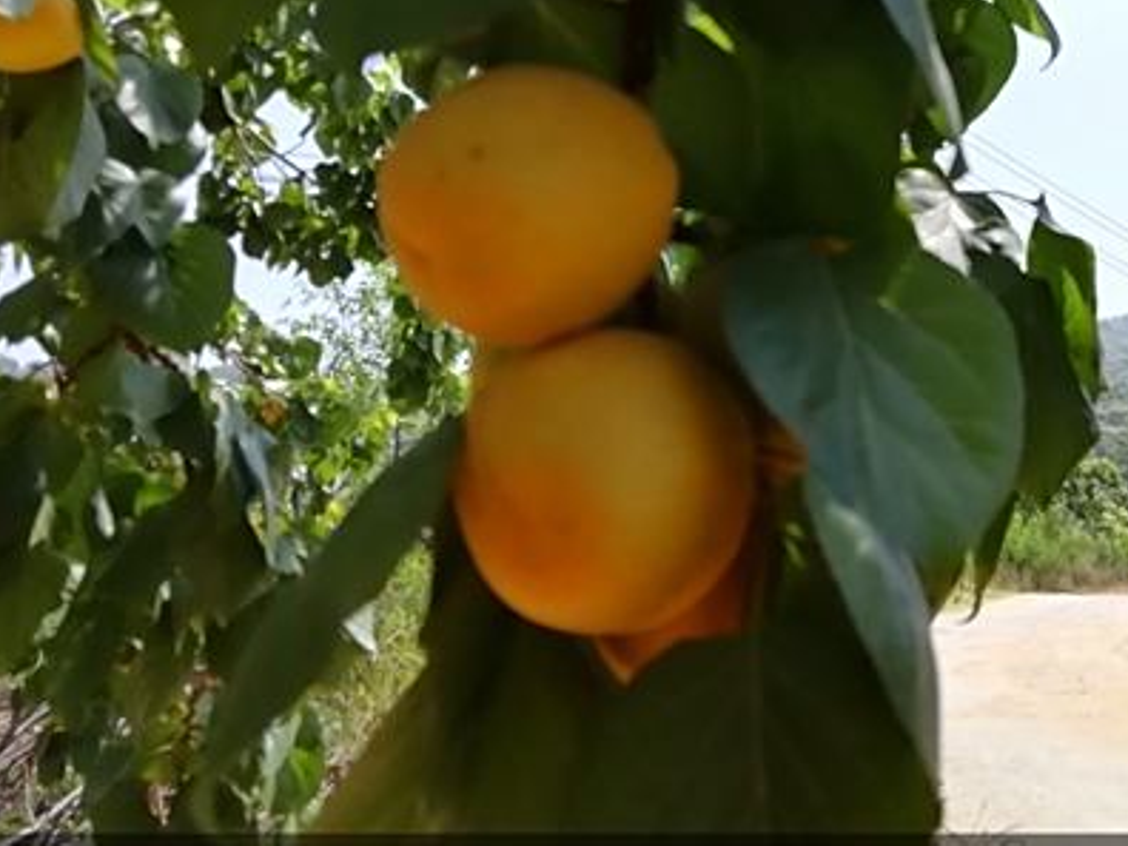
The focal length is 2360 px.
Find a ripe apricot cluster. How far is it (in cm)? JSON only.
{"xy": [559, 380], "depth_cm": 36.2}
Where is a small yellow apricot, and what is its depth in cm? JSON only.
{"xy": [525, 203], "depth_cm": 36.3}
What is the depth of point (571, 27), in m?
0.369
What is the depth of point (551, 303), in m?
0.364
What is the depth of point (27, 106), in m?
0.413
